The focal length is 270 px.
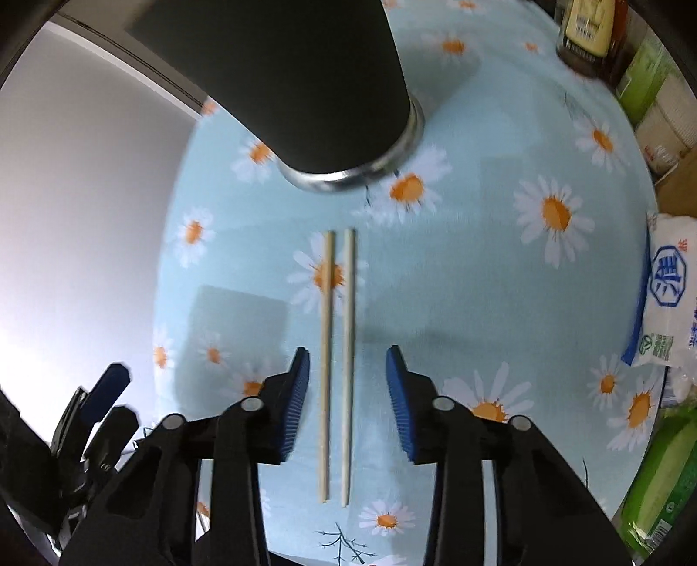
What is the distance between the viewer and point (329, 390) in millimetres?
162

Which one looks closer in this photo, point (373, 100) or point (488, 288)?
point (373, 100)

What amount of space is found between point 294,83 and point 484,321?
0.505 feet

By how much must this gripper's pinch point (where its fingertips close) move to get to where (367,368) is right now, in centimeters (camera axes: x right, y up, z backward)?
(1.2, -1.2, -2.7)

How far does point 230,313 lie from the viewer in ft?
0.641

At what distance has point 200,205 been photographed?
8.85 inches

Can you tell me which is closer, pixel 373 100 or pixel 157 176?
pixel 373 100

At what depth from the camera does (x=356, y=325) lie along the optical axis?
16.1 centimetres

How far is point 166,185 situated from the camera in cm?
117.5

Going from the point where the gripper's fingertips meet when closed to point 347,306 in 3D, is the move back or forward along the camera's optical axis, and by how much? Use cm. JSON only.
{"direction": "forward", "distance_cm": 3.5}

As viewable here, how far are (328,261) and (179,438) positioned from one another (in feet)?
0.446

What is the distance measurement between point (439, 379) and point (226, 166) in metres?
0.250

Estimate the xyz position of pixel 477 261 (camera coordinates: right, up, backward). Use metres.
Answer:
(0.076, 0.016, -0.141)

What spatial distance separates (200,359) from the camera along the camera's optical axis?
203mm

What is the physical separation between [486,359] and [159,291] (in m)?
0.298

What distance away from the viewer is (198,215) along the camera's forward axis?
0.223 metres

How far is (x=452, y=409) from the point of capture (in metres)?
0.076

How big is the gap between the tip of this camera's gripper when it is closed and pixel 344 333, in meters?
0.035

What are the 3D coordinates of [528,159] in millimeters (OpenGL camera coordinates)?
(123, 87, -133)

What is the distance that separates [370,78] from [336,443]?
213 millimetres

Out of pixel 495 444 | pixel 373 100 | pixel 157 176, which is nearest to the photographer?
pixel 495 444

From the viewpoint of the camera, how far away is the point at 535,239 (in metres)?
0.129

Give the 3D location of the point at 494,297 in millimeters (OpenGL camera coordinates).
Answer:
(85, -5, -136)

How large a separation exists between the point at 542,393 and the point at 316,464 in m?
0.156

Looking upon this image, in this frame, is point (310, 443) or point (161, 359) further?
point (161, 359)

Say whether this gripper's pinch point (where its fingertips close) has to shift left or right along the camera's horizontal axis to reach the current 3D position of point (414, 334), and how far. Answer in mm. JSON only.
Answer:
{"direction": "right", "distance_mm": 38}

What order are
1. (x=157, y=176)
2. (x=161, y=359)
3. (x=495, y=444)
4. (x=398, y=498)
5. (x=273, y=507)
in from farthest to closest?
(x=157, y=176)
(x=161, y=359)
(x=273, y=507)
(x=398, y=498)
(x=495, y=444)
